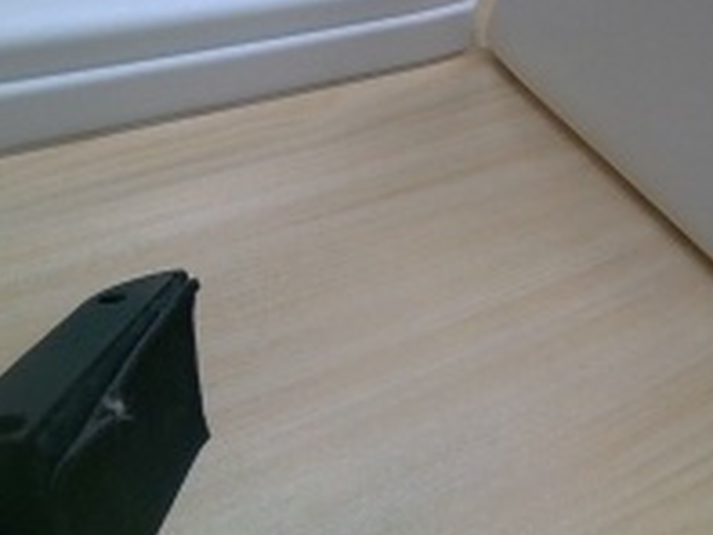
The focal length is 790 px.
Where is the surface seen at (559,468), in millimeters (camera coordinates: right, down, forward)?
(50, 50, 191)

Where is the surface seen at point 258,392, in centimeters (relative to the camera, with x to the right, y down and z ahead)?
(-2.3, 3.0, 19.1)

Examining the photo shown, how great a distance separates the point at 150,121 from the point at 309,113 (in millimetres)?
51

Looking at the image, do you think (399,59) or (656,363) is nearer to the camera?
(656,363)

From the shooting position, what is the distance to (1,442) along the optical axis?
6.5 centimetres

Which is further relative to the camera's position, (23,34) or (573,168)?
(573,168)

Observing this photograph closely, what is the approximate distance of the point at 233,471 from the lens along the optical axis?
0.18m

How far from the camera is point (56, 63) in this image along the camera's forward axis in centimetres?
22.6

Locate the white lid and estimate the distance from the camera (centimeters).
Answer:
(16, 12), 22.4 centimeters

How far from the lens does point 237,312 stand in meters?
0.21

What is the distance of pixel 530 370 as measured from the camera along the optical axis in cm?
20.9

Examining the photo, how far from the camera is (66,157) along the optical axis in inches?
9.12

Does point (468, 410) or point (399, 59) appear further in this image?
point (399, 59)

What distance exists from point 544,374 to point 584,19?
0.409 ft

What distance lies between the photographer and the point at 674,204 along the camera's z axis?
9.90 inches

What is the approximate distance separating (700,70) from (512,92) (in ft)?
0.26

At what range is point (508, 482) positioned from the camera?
18.6cm

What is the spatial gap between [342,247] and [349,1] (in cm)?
9.2
